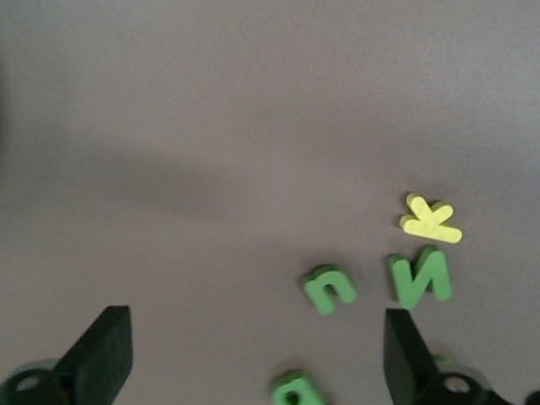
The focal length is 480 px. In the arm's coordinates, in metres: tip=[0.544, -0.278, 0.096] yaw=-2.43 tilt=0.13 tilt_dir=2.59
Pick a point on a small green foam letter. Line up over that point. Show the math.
Small green foam letter: pixel (328, 277)
Going straight down, the gripper lands at: (260, 230)
Offset right in the picture ≈ 0.037 m
Offset up in the picture ≈ -0.028 m
Picture right, in the arm's axes = (cos(yaw), sin(yaw)) = (cos(-2.43), sin(-2.43)) = (-0.757, -0.653)
Picture up, in the arm's axes = (-sin(yaw), cos(yaw)) = (0.653, -0.757)
Move = offset right × picture right + offset up × picture up = 0.037 × (-0.757, -0.653) + (-0.028) × (0.653, -0.757) = (-0.046, -0.003) m
New position = tip + move = (0.544, -0.278) + (-0.046, -0.003) = (0.498, -0.281) m
Length of the move = √((-0.046)² + (-0.003)²) = 0.046 m
Lined up before moving (within 0.02 m)? 0.046 ≥ 0.02, so no
